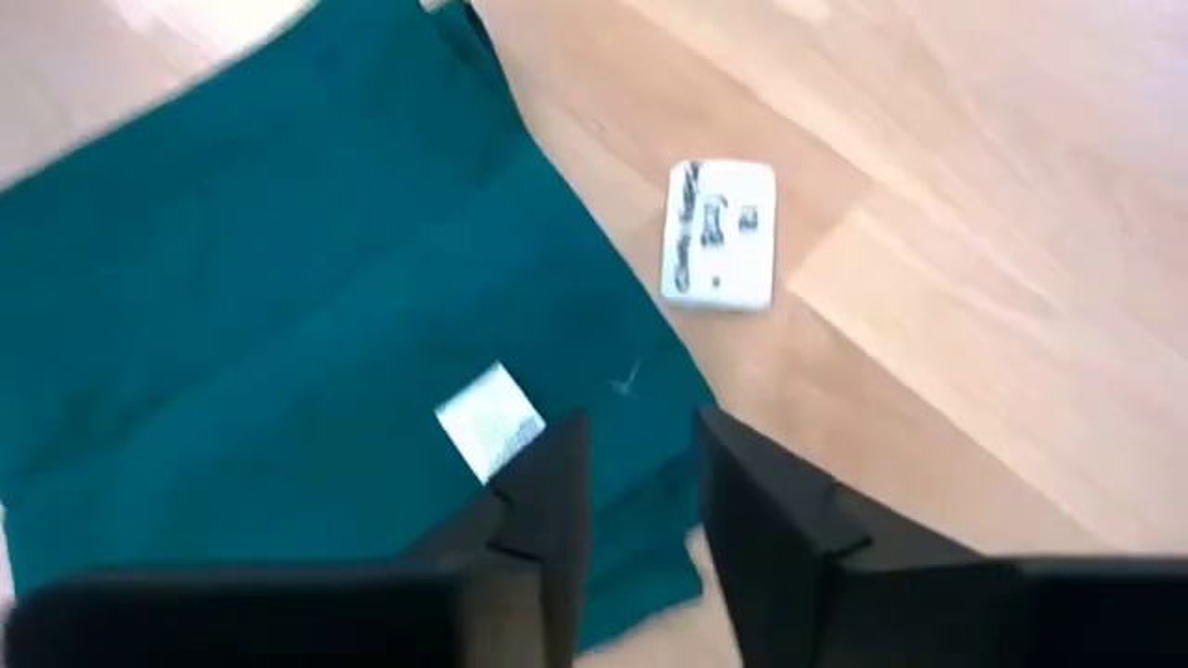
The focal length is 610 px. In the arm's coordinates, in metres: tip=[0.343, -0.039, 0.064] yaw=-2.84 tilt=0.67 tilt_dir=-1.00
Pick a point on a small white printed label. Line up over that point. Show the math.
Small white printed label: pixel (721, 234)
Where the gripper would land: (680, 462)
Error right in the image ≈ 0.016 m
Error up in the image ≈ 0.071 m
Image right, in the arm's axes = (cos(yaw), sin(yaw)) = (cos(-2.84), sin(-2.84)) = (-0.955, -0.297)
Image up, in the arm's axes = (-sin(yaw), cos(yaw)) = (0.297, -0.955)
Move = error right * image right + error up * image up = 0.016 * (-0.955, -0.297) + 0.071 * (0.297, -0.955) = (0.006, -0.073) m
New position = tip + move = (0.343, -0.039) + (0.006, -0.073) = (0.349, -0.112) m
Distance to move = sqrt(0.006^2 + (-0.073)^2) = 0.073 m
Lined up to begin with (within 0.02 m)? 0.073 >= 0.02, so no
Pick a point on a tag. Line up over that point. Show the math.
Tag: pixel (490, 418)
Where the gripper would land: (680, 462)
Error right in the image ≈ -0.059 m
Error up in the image ≈ 0.013 m
Image right, in the arm's axes = (cos(yaw), sin(yaw)) = (cos(-2.84), sin(-2.84)) = (-0.955, -0.297)
Image up, in the arm's axes = (-sin(yaw), cos(yaw)) = (0.297, -0.955)
Move = error right * image right + error up * image up = -0.059 * (-0.955, -0.297) + 0.013 * (0.297, -0.955) = (0.060, 0.005) m
New position = tip + move = (0.343, -0.039) + (0.060, 0.005) = (0.403, -0.034) m
Distance to move = sqrt(0.060^2 + 0.005^2) = 0.060 m
Lined up to begin with (within 0.02 m)? 0.060 >= 0.02, so no
